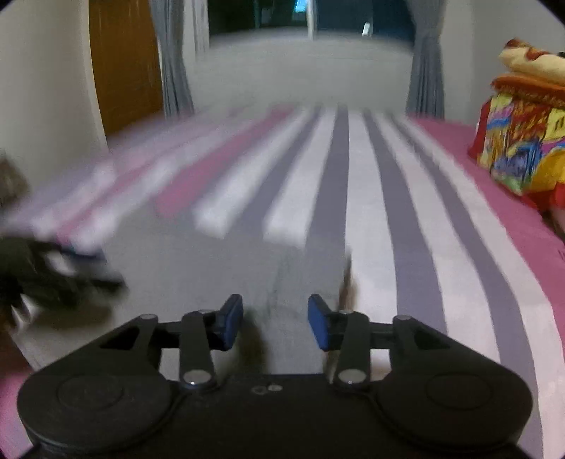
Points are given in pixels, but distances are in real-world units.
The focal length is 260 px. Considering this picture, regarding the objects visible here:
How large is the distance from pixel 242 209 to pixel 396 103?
5.786 feet

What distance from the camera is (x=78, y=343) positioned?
15.2 cm

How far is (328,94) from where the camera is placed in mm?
1621

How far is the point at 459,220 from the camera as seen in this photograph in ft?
0.996

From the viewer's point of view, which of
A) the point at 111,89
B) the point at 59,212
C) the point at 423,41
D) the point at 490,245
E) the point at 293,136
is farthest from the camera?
the point at 111,89

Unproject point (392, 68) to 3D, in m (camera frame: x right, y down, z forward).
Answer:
(0.803, -1.210, 1.398)

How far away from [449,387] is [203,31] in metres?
2.270

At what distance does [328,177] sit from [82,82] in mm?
2772

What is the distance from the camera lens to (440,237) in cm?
27.6

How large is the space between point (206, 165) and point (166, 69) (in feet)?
5.617

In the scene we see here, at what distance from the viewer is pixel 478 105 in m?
1.238

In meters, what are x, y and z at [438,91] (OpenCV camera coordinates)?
(1.077, -1.010, 1.287)

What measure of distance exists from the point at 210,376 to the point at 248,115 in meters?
0.961

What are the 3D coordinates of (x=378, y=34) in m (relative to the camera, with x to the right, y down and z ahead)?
(0.703, -1.453, 1.292)

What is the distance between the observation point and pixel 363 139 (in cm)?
58.0

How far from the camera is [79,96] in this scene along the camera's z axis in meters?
1.702

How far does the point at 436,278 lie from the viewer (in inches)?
8.90

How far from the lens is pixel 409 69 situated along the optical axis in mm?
1360

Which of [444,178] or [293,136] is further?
[293,136]

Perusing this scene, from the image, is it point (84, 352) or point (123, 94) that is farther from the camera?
point (123, 94)

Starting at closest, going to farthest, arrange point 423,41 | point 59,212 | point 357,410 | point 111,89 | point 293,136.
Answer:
point 357,410
point 59,212
point 293,136
point 423,41
point 111,89

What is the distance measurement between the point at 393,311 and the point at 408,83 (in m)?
1.888

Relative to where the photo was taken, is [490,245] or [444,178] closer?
[490,245]
